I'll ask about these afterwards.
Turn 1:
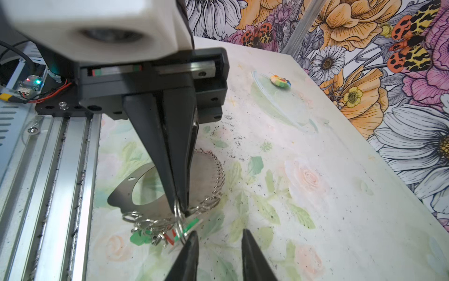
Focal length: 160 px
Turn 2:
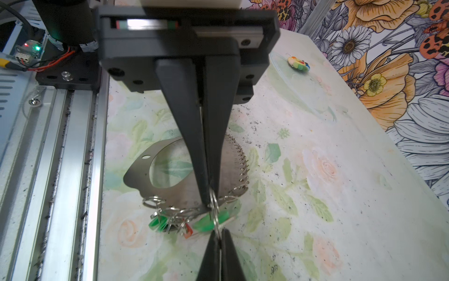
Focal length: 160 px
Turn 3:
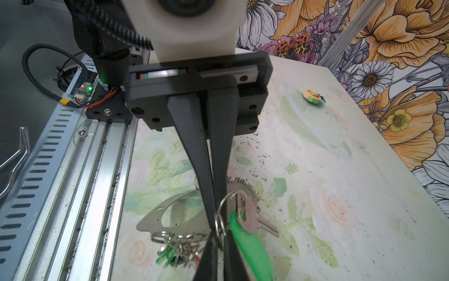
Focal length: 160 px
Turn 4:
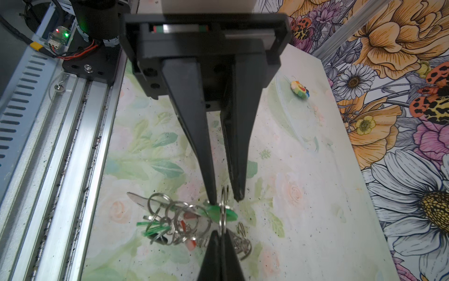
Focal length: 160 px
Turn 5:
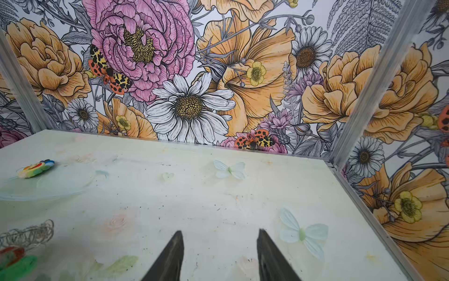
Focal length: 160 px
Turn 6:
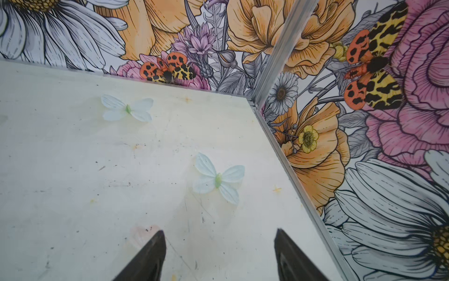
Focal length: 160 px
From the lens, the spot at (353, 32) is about 31 centimetres away.
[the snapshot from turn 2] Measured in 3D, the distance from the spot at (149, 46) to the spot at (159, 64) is 1 centimetre.
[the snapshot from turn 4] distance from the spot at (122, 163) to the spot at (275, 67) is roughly 25 centimetres
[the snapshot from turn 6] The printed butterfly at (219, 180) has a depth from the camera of 29 centimetres.
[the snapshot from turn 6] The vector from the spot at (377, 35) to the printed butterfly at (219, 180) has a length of 37 centimetres.
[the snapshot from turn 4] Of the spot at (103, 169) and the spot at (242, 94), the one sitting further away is the spot at (103, 169).
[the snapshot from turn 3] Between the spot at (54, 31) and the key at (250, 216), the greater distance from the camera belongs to the spot at (54, 31).
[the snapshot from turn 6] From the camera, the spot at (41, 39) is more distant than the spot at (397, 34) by 9 centimetres.
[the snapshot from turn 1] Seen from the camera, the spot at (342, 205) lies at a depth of 32 centimetres.
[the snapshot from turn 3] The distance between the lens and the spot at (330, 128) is 45 centimetres.
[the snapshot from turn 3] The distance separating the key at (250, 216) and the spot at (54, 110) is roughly 36 centimetres.
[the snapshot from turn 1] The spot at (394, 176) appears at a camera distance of 44 centimetres.
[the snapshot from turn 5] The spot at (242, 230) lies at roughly 34 centimetres from the camera.
